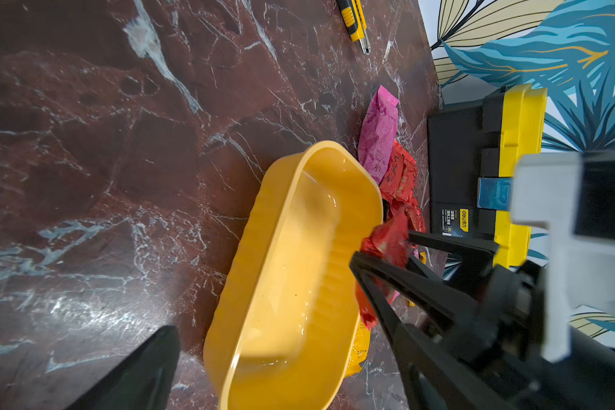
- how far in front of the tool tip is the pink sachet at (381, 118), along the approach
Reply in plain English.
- Along the gripper's pointing direction, the pink sachet at (381, 118) lies ahead of the fingertips by 29.0 centimetres.
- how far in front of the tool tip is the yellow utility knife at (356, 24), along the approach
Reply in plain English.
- Along the gripper's pointing direction, the yellow utility knife at (356, 24) lies ahead of the fingertips by 30.4 centimetres.
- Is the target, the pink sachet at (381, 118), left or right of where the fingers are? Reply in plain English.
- To grasp the pink sachet at (381, 118), the jaws have to slide right.
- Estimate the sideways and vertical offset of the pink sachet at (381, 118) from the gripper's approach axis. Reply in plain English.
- The alignment correction needed for the pink sachet at (381, 118) in the gripper's own frame is 14.0 centimetres to the right and 4.1 centimetres up.
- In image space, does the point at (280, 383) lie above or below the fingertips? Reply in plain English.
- In the shot, the point at (280, 383) is below the fingertips.
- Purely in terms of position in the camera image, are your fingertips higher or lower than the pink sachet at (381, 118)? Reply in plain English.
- The fingertips are lower in the camera image.
